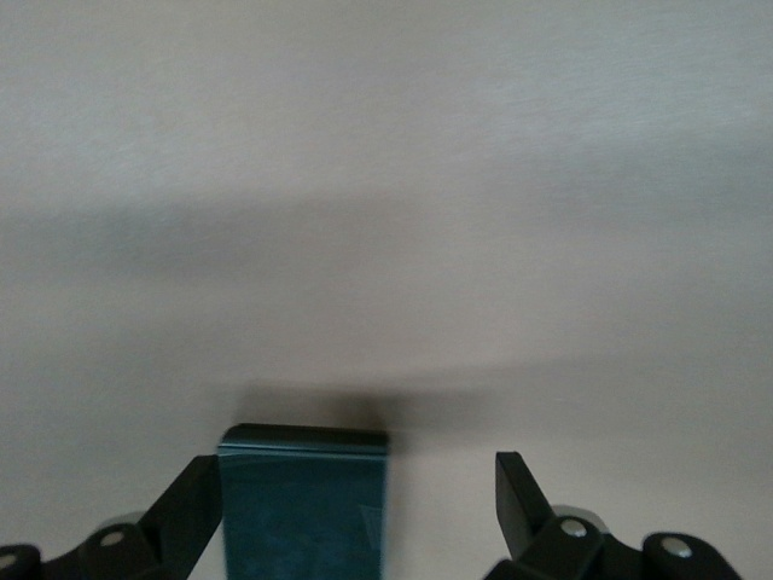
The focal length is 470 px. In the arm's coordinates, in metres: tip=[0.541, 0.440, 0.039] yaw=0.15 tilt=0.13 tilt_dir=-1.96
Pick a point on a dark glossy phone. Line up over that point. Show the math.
Dark glossy phone: pixel (304, 508)
Spot straight below the gripper: (369, 409)
Error right in the picture ≈ -0.026 m
Error up in the picture ≈ -0.038 m
Picture right, in the arm's axes = (cos(yaw), sin(yaw)) = (cos(0.15), sin(0.15)) = (0.989, 0.149)
Picture up, in the arm's axes = (-sin(yaw), cos(yaw)) = (-0.149, 0.989)
Move = error right × picture right + error up × picture up = -0.026 × (0.989, 0.149) + (-0.038) × (-0.149, 0.989) = (-0.020, -0.041) m
Target = tip + move = (0.541, 0.440) + (-0.020, -0.041) = (0.521, 0.399) m
Distance to move = √((-0.020)² + (-0.041)²) = 0.046 m
Lined up already (within 0.02 m)? 0.046 ≥ 0.02, so no
